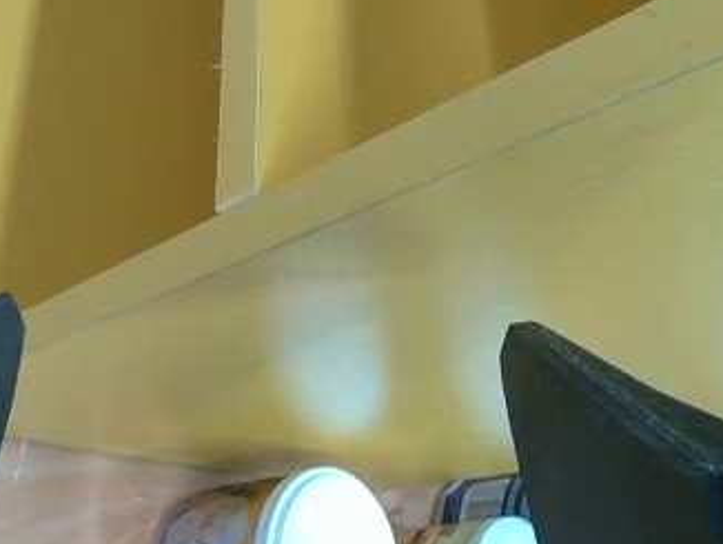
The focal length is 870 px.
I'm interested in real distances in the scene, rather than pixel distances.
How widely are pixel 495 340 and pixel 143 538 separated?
186mm

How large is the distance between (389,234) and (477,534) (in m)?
0.25

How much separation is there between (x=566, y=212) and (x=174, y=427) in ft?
0.60

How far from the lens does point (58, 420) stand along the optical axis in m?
0.28

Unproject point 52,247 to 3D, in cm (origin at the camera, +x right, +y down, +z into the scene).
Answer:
(-12.2, -0.9, 33.0)

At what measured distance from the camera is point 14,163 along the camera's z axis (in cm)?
32.8

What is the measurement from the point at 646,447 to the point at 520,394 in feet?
0.15

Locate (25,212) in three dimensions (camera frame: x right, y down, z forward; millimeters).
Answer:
(-131, -23, 326)

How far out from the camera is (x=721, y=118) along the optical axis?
0.13m

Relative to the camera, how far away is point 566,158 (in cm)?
14.0

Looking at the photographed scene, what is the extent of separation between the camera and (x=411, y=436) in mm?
337

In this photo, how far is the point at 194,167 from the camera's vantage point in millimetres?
402

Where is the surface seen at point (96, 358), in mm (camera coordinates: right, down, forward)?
(-69, 23, 222)

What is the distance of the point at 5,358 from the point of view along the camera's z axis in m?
0.14

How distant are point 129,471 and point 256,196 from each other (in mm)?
210

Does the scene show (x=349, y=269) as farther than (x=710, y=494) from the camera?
Yes

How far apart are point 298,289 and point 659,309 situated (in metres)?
0.09

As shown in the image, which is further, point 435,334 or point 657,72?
point 435,334

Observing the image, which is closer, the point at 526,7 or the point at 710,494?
the point at 710,494

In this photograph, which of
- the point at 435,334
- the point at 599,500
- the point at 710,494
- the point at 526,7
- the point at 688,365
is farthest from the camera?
the point at 526,7

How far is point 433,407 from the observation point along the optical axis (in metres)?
0.29

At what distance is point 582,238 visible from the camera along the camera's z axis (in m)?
0.17

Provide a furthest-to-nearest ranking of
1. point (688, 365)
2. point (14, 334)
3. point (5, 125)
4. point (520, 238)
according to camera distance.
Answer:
point (5, 125) > point (688, 365) > point (520, 238) > point (14, 334)
